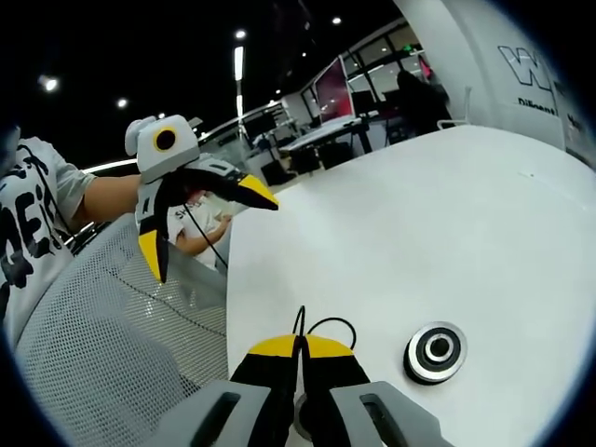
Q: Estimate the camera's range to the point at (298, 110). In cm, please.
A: About 383.8 cm
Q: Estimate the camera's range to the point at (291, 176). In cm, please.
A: About 312.9 cm
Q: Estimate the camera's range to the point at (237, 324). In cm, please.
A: About 19.2 cm
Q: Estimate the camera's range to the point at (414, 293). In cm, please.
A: About 14.4 cm
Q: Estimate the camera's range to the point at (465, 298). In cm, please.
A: About 11.4 cm
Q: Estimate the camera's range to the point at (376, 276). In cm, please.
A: About 17.8 cm
